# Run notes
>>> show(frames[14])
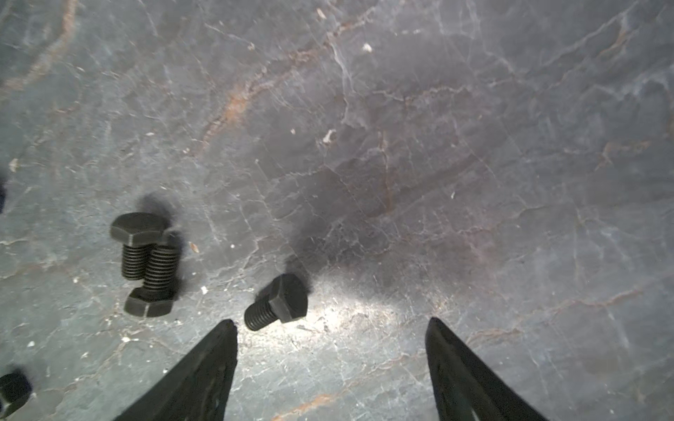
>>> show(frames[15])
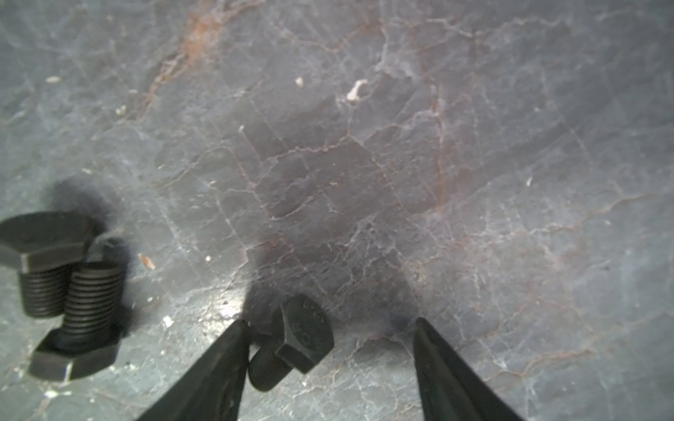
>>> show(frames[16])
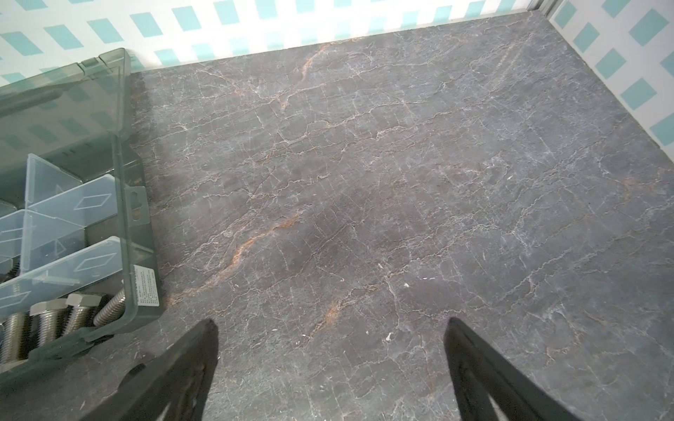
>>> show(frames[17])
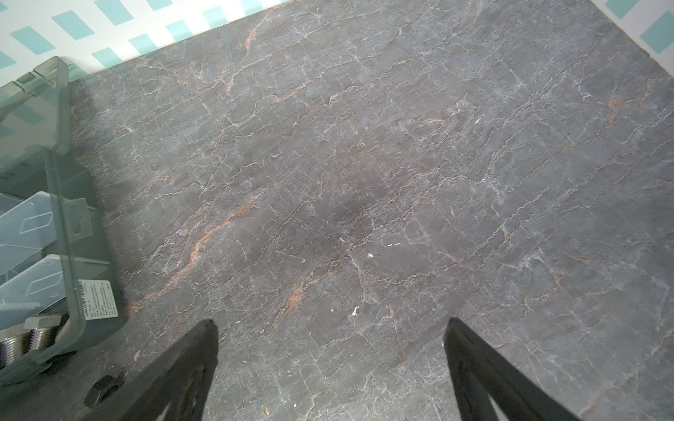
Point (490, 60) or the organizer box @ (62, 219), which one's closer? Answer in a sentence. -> Measured from the camera, the closer of the organizer box @ (62, 219) and point (490, 60) is the organizer box @ (62, 219).
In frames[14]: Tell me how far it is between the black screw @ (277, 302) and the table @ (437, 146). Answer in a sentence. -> A straight line from the black screw @ (277, 302) to the table @ (437, 146) would be 111 mm long.
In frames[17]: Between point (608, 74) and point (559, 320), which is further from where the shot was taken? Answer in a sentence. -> Depth comparison of point (559, 320) and point (608, 74): the farther is point (608, 74).
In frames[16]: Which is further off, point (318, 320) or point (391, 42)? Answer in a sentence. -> Of point (318, 320) and point (391, 42), the one sitting further away is point (391, 42).
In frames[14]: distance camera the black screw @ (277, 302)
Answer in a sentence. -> Looking through the camera, the black screw @ (277, 302) is about 116 mm away.
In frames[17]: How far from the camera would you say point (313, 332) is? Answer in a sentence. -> Seen from the camera, point (313, 332) lies at a depth of 203 mm.
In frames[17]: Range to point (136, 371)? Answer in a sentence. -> From where the picture was taken, point (136, 371) is about 210 mm away.
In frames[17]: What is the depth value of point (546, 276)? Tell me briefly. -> Point (546, 276) sits 195 mm from the camera.
